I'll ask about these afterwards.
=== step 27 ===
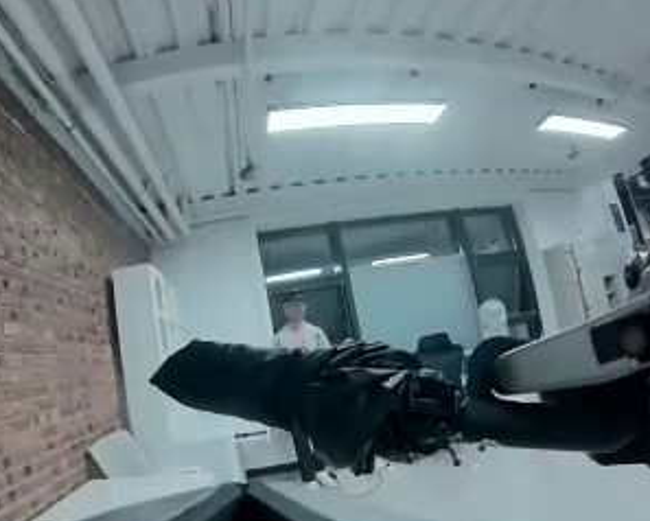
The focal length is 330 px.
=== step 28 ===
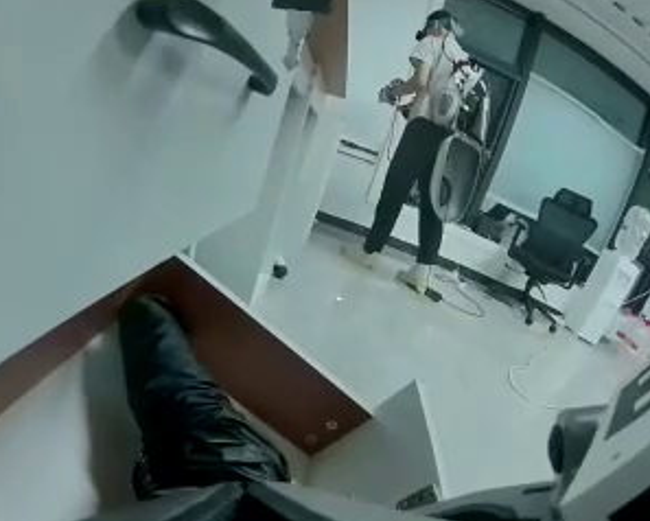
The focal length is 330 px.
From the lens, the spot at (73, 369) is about 21 cm away.
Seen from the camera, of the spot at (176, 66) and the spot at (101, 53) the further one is the spot at (176, 66).
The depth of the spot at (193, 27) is 7 cm.
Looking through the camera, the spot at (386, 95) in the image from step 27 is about 247 cm away.
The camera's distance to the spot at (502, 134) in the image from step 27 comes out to 332 cm.
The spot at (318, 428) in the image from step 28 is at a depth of 33 cm.
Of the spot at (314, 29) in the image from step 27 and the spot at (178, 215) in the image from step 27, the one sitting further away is the spot at (178, 215) in the image from step 27.
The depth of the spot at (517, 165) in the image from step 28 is 308 cm.
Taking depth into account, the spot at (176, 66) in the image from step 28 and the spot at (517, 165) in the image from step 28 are 362 cm apart.
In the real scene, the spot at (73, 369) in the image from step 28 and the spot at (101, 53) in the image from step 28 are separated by 26 cm, point to point.
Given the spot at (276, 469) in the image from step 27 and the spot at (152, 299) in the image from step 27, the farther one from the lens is the spot at (276, 469) in the image from step 27.
